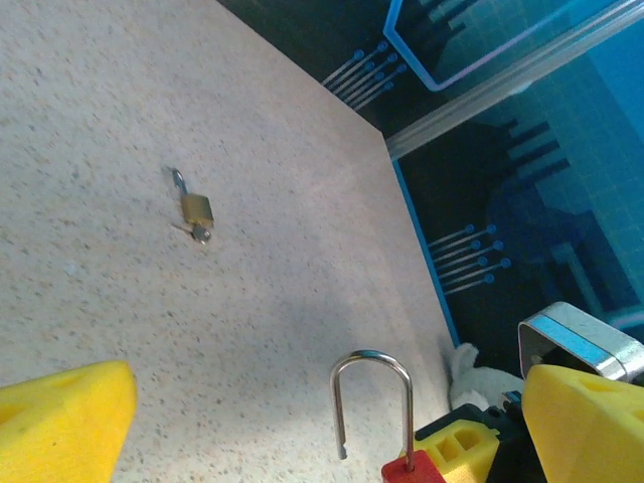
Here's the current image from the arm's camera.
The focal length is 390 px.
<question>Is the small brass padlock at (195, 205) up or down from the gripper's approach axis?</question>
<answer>Down.</answer>
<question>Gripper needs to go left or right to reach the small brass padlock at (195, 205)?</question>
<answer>Left.</answer>
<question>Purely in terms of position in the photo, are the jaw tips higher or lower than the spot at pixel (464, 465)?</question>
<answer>Higher.</answer>
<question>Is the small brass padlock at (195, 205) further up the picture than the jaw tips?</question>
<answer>Yes.</answer>
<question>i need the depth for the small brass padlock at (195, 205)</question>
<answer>Approximately 0.339m.</answer>
